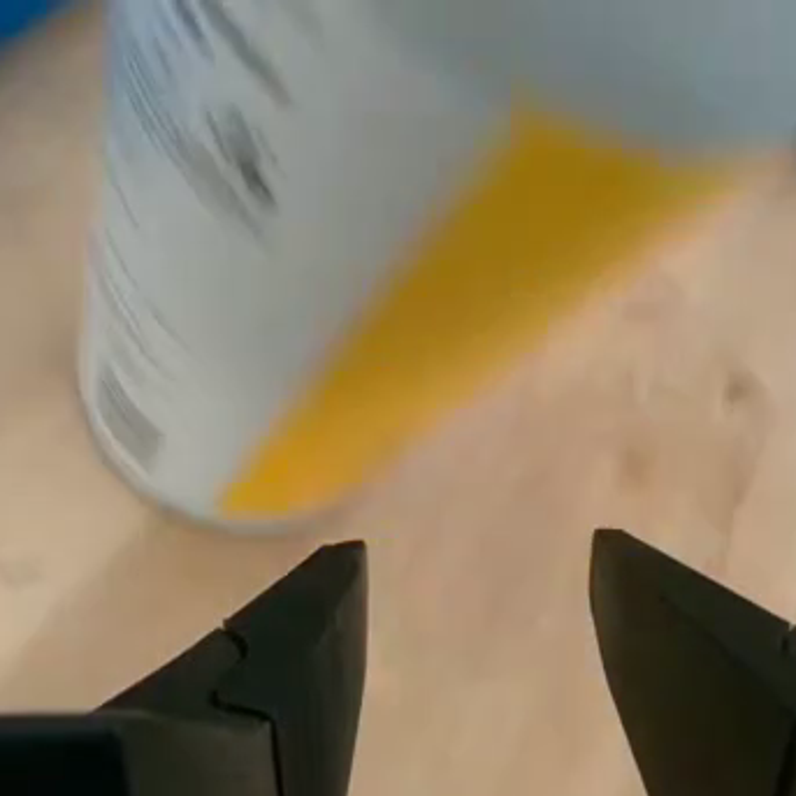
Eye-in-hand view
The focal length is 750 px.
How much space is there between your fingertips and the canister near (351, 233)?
1.9 inches

